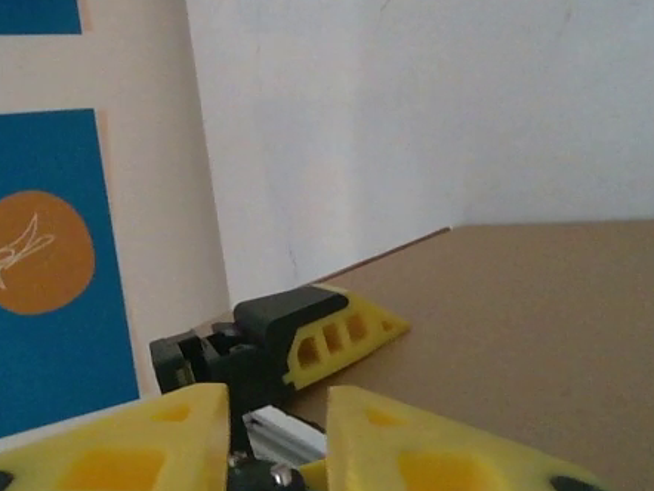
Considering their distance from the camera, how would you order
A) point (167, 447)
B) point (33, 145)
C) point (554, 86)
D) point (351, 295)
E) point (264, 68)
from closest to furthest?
1. point (167, 447)
2. point (351, 295)
3. point (554, 86)
4. point (264, 68)
5. point (33, 145)

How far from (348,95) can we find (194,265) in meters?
0.449

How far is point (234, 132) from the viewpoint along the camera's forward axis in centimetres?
70.4

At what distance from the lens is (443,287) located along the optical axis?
0.920ft

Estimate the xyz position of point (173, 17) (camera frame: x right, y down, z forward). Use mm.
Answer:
(-235, -352, 855)

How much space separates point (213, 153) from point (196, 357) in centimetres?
59.9

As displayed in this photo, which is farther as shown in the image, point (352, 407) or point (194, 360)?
point (194, 360)

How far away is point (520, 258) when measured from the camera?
0.295m

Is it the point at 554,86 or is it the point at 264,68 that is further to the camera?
the point at 264,68

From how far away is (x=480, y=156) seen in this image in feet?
1.269

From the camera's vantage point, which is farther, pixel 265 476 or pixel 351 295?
pixel 351 295

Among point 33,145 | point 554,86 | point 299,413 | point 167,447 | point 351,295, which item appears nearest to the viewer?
point 167,447

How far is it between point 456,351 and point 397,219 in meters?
0.269

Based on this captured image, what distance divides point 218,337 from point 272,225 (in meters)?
0.445

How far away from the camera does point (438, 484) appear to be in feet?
0.248

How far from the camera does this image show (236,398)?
0.617ft

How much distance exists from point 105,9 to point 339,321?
76.4 centimetres

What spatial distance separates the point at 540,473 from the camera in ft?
0.224

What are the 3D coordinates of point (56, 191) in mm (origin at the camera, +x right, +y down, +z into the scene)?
(-367, -73, 755)

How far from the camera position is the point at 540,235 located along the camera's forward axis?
0.328 m

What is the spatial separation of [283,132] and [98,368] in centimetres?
42.7

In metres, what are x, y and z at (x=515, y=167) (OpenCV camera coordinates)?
(0.115, -0.048, 0.365)

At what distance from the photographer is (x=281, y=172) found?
61.7 centimetres
